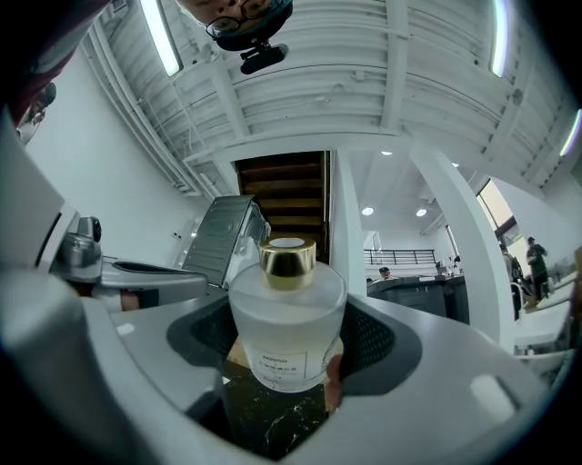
Query: How much distance separates the camera from the gold cap?
Result: About 6 centimeters
Query: Tell me the distance from the viewpoint to the surface at column 376, row 115.
Result: About 113 centimeters
Query: Can you tell if the surface at column 412, row 258 is closer to the camera than the surface at column 263, row 214?
Result: Nope
